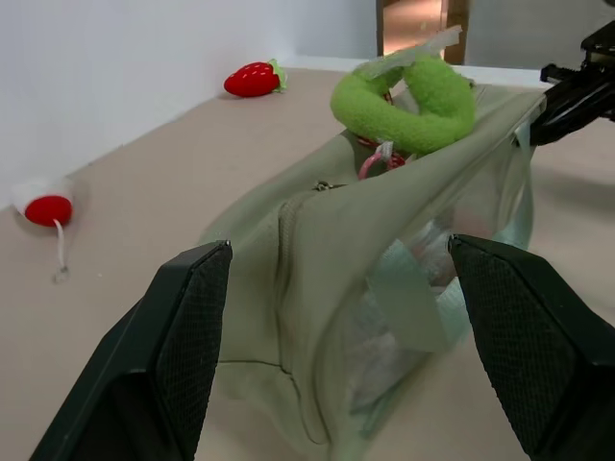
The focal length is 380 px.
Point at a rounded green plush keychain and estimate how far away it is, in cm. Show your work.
Position in the image: (443, 93)
Edge pixels: (348, 128), (468, 80)
Size in pixels = √((468 − 348)² + (128 − 80)²) = 129 px
Real size ≈ 6.8 cm
Distance = focal length × real size / size in pixels = 380 × 6.8 / 129 = 20.0 cm
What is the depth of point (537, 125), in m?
0.252
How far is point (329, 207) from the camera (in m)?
0.156
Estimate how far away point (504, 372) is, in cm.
7.7
